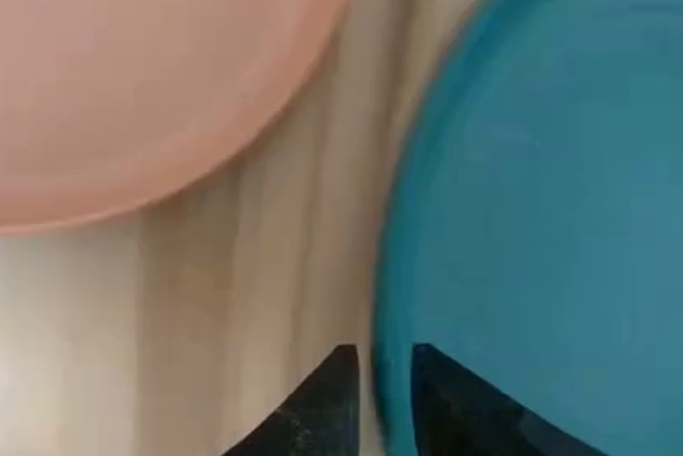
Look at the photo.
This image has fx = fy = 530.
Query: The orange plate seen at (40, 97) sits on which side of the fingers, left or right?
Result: left
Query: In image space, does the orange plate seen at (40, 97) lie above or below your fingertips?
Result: above
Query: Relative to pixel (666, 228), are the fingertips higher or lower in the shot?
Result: lower
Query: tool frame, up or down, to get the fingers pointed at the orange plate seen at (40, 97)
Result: up
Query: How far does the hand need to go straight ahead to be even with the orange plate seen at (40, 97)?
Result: ~5.0 centimeters
